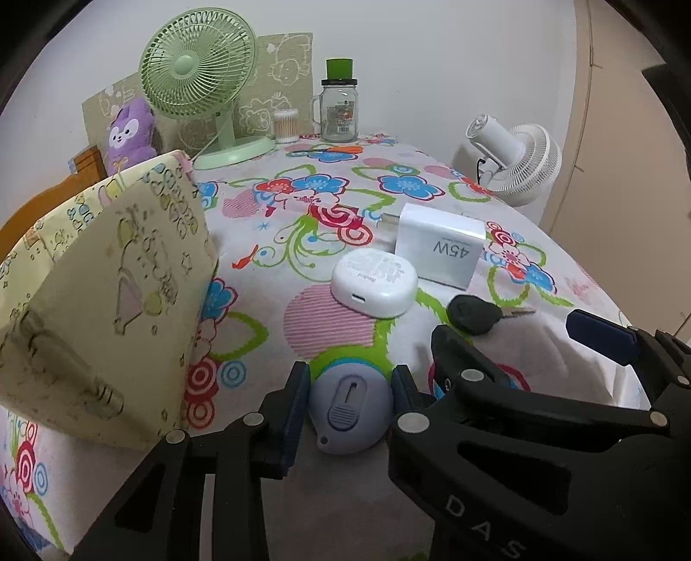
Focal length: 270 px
Operator: how far is it pixel column 430, row 386 to pixel column 334, row 86
Give it in cm. Leave out the unit.
Robot: 53.0
Operator: Let me know the depth of pixel column 432, row 112. Give it in cm. Leave out the unit.
Robot: 58.7
Operator: What's the depth to pixel column 236, row 247 in cm? Leave out the unit.
Robot: 21.0
Operator: From the viewpoint of this shot, is pixel column 430, row 386 under 6 cm away? (yes/no)
Robot: No.
Operator: Out of pixel column 334, row 86 and pixel column 186, row 207, which one is the farther away?
Robot: pixel column 334, row 86
Operator: Tell me the distance between the camera and pixel column 171, row 211. Give it in cm. Leave out the unit.
Robot: 11.5
Operator: Distance of pixel column 526, row 143 from camera < 25 cm? (yes/no)
Robot: No.
Operator: How long would a straight line from pixel column 236, row 247 to pixel column 526, row 143 be in cm? Leave out the unit.
Robot: 76.6
